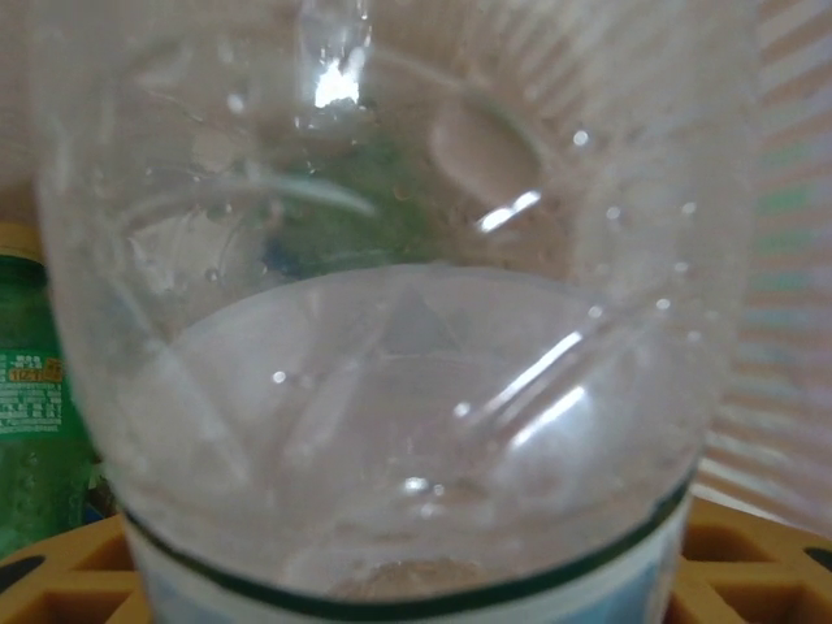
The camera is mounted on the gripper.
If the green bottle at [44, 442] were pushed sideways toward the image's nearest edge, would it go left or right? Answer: Left
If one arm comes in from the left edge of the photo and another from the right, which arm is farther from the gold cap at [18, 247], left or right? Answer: Right
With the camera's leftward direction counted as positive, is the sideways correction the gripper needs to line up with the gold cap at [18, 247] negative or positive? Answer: Positive
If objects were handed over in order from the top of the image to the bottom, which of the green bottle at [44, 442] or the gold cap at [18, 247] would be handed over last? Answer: The green bottle
